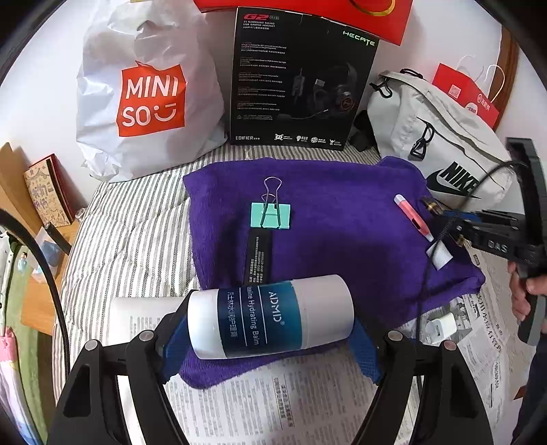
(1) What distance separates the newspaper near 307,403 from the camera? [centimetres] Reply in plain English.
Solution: Looks like 13.4 cm.
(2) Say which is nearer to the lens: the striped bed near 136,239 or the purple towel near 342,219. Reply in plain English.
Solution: Pretty sure it's the striped bed.
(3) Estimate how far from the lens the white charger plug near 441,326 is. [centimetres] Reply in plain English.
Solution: 15.3 cm, roughly.
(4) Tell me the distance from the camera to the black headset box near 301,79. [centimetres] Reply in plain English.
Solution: 24.1 cm from the camera.
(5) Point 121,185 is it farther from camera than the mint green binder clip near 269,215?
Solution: Yes.
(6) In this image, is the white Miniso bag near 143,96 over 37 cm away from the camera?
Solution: No.
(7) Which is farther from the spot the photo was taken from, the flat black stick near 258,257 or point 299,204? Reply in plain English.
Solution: Point 299,204, I'd say.
